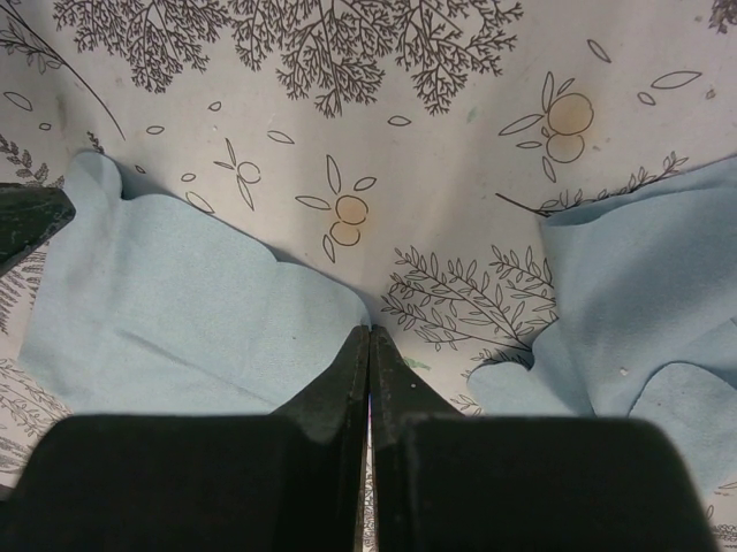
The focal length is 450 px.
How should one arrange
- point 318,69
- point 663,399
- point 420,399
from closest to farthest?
point 420,399
point 318,69
point 663,399

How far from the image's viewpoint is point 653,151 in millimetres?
107

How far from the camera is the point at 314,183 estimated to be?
5.04 inches

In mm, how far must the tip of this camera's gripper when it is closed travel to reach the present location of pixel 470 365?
35

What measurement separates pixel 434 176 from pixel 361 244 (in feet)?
0.099

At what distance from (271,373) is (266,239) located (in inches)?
2.18

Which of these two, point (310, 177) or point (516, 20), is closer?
point (516, 20)

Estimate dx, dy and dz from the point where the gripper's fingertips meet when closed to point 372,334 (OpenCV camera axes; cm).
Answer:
(0.2, -0.3, -1.2)

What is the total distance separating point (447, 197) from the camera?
12.3 centimetres

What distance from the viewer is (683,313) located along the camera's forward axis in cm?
11.1

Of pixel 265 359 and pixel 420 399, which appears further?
pixel 265 359

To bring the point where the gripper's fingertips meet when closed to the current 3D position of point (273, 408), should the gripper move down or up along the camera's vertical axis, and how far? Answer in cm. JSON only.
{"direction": "down", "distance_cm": 3.2}

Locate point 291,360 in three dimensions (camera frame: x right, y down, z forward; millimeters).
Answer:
(-30, 29, 164)

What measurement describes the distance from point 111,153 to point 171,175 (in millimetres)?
20

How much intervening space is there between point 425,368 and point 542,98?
91 millimetres

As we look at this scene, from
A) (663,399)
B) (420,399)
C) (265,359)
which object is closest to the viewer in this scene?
(420,399)

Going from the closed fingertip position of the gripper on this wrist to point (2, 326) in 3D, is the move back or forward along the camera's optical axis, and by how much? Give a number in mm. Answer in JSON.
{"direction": "forward", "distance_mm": 40}

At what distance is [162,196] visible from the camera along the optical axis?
0.455 feet

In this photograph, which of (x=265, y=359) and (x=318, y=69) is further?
(x=265, y=359)

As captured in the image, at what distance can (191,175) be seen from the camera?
134 mm

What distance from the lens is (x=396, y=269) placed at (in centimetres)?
13.7

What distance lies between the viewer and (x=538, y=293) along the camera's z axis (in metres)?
0.132

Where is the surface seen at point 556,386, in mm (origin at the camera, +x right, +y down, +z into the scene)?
(60, 34, 146)

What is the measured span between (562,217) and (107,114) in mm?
131

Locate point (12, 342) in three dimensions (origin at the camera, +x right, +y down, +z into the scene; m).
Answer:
(-0.157, 0.027, 0.194)

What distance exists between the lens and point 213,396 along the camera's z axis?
0.184m
